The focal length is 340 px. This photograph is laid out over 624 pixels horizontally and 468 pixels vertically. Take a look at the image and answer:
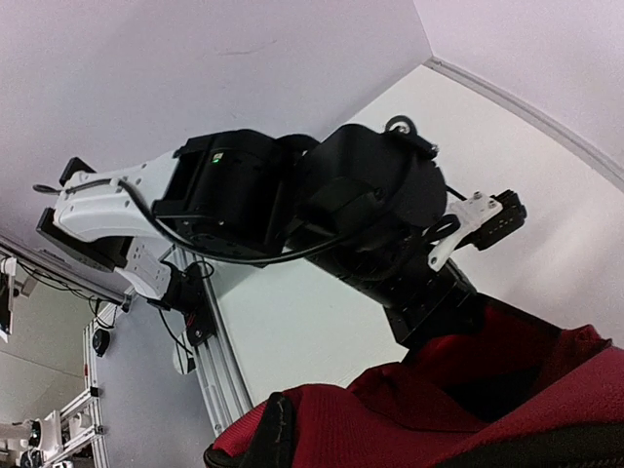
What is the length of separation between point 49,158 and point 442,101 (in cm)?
81.3

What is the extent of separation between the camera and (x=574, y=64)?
350mm

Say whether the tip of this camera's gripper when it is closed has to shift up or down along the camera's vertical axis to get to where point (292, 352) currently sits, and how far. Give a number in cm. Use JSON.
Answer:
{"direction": "down", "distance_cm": 14.8}

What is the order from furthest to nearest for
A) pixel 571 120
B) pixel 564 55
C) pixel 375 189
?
pixel 571 120 > pixel 564 55 > pixel 375 189

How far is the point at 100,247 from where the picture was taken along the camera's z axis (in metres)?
0.341

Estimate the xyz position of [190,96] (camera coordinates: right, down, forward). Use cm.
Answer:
(-22.0, -26.8, 58.5)

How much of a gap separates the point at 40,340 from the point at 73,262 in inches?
46.15

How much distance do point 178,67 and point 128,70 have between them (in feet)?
0.313

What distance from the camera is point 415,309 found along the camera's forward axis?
24.0 centimetres

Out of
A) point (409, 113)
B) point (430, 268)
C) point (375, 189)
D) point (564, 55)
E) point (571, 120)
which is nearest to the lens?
point (375, 189)

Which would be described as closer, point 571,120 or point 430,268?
point 430,268

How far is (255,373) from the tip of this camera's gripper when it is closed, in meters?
0.515

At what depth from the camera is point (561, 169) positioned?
43.5 cm

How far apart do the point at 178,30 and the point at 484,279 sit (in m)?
0.647

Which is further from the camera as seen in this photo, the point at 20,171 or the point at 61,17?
the point at 20,171

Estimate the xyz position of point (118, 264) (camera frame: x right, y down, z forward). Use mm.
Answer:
(-237, 38, 381)

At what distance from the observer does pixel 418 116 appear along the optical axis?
25.30 inches

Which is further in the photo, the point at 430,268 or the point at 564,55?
the point at 564,55

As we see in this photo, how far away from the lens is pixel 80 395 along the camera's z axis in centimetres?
76.5

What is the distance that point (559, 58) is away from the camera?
373 millimetres

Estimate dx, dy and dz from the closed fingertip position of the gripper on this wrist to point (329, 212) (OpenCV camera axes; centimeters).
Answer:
(1.1, -6.4, 9.0)

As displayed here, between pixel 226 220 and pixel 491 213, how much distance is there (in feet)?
0.640

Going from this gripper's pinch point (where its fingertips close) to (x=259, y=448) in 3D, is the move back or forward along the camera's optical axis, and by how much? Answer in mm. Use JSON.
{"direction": "back", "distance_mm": 24}

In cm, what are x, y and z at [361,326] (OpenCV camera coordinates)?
(8.8, 14.2, 50.7)

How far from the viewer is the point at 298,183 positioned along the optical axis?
0.196 meters

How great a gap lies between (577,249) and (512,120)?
27.7cm

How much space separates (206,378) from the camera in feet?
1.952
